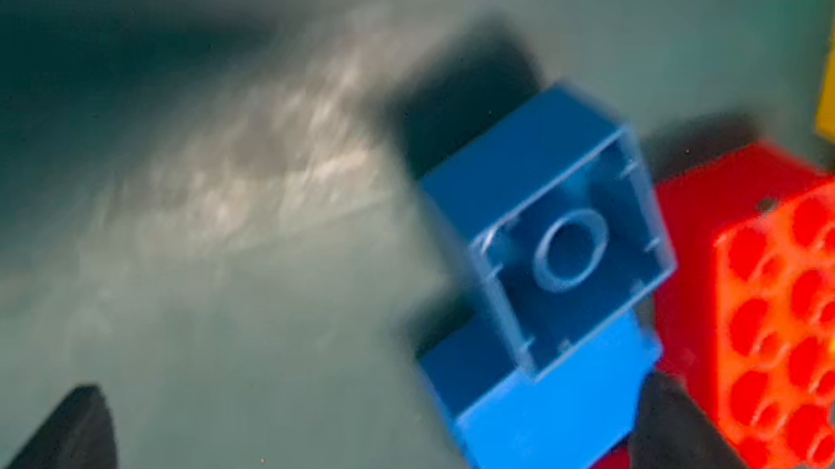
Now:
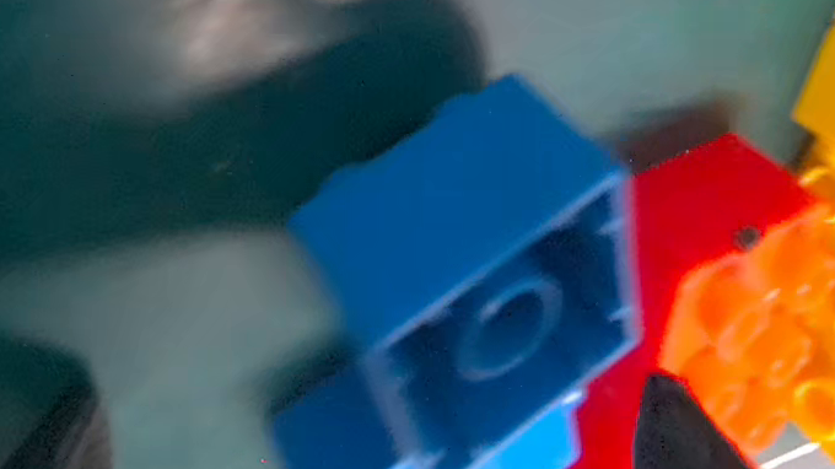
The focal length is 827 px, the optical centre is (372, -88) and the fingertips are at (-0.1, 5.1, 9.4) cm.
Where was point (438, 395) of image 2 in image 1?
[524, 297]
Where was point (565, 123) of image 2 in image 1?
[598, 103]
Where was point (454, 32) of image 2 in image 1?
[520, 59]
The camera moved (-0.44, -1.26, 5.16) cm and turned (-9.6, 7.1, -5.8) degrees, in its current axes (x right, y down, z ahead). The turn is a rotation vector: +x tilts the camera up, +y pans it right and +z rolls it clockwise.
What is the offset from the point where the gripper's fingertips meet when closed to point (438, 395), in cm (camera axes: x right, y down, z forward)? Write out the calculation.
In image 1: (524, 297)
Lens distortion: small
Without the rotation = (524, 297) rotated by (9.6, -7.1, 5.8) degrees = (384, 143)
Shift in y = 143 - 395 = -252 px
Pixels from centre = 143 - (-88) = 231 px
Depth = (focal length * move down - pixels from centre * move ahead) / shift = (827 * (-1.26) - 231 * 5.16) / (-252) = (-1042.02 - 1191.96) / (-252) = -2233.98 / (-252) = 8.9 cm
Right of the camera: about 0.7 cm
Down from the camera: about 4.8 cm
Offset = (right, down, depth) - fingertips = (0.7, 4.8, 8.9) - (-0.1, 5.1, 9.4) = (0.8, -0.3, -0.5) cm
Between the fingers? yes
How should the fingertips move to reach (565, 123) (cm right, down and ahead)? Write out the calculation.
In image 1: (598, 103)
Lens distortion: small
Without the rotation = (598, 103) rotated by (9.6, -7.1, 5.8) degrees = (474, -26)
Shift in y = -26 - 123 = -149 px
Pixels from centre = -26 - (-88) = 62 px
Depth = (focal length * move down - pixels from centre * move ahead) / shift = (827 * (-1.26) - 62 * 5.16) / (-149) = (-1042.02 - 319.92) / (-149) = -1361.94 / (-149) = 9.1 cm
Right of the camera = (x - centre x) * depth / focal length = (565 - 372) * 9.1 / 827 = 2.1 cm
Down from the camera = (y - centre y) * depth / focal length = (123 - (-88)) * 9.1 / 827 = 2.3 cm
Offset = (right, down, depth) - fingertips = (2.1, 2.3, 9.1) - (-0.1, 5.1, 9.4) = (2.2, -2.8, -0.3) cm
Between the fingers? no
